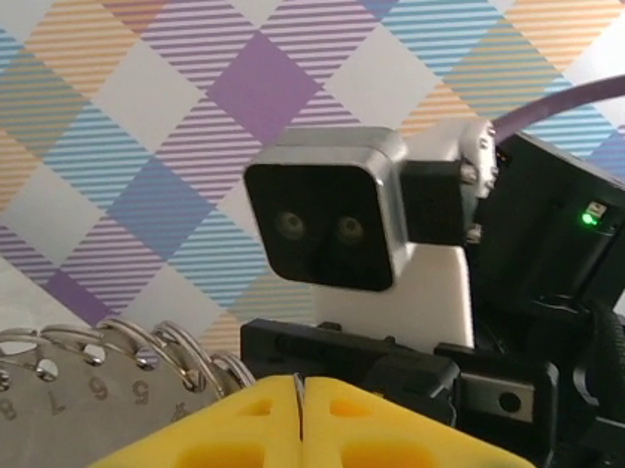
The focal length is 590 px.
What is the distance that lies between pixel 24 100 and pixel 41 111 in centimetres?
2.0

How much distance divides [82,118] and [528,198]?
527mm

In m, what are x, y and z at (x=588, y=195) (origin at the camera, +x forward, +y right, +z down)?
(0.210, 0.098, -0.014)

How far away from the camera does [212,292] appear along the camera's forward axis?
0.679 meters

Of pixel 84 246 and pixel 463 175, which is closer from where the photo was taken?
pixel 463 175

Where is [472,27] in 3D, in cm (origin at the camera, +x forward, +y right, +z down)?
(58.8, 16.3, -21.2)

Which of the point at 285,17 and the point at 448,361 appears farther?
the point at 285,17

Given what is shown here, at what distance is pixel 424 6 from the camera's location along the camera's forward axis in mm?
581

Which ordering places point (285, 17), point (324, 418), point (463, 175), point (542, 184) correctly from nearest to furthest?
point (324, 418), point (463, 175), point (542, 184), point (285, 17)

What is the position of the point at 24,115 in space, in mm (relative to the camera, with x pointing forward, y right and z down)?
(613, -310, -128)

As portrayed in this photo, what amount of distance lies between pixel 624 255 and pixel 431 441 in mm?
191

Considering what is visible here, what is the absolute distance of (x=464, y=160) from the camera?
0.156 meters

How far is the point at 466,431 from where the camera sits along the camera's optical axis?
6.77 inches

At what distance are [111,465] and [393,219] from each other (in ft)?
0.333

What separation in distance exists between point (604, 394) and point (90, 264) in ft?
1.862

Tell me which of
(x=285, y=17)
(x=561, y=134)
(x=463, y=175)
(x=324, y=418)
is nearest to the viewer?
(x=324, y=418)

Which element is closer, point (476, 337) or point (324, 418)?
point (324, 418)

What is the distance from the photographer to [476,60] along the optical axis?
599 mm

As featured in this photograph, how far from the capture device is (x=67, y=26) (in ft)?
1.916

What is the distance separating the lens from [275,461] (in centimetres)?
6.9

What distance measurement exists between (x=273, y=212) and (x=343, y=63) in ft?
1.534

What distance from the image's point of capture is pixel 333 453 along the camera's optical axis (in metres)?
0.070

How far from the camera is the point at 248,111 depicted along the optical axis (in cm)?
61.4
